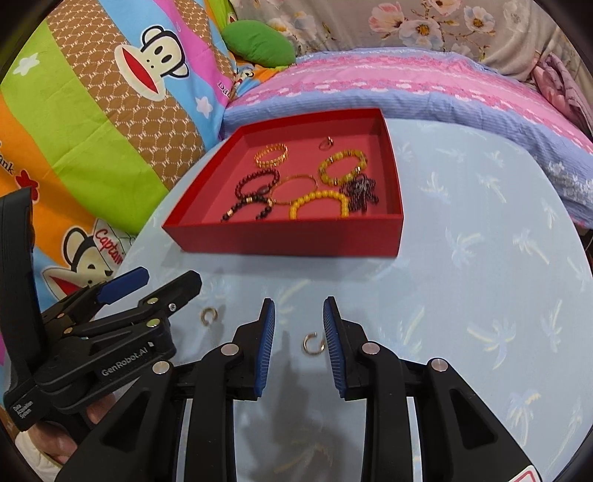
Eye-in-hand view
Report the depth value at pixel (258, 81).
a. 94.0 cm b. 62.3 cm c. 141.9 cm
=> b. 62.3 cm
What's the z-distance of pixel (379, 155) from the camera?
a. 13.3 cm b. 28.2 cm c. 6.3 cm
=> b. 28.2 cm
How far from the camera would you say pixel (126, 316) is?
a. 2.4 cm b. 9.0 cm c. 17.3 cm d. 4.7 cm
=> b. 9.0 cm
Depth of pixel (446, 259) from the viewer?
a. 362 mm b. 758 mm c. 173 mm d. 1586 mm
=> c. 173 mm
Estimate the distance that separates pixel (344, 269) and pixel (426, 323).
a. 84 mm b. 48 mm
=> a. 84 mm
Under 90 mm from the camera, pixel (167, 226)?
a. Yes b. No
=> b. No
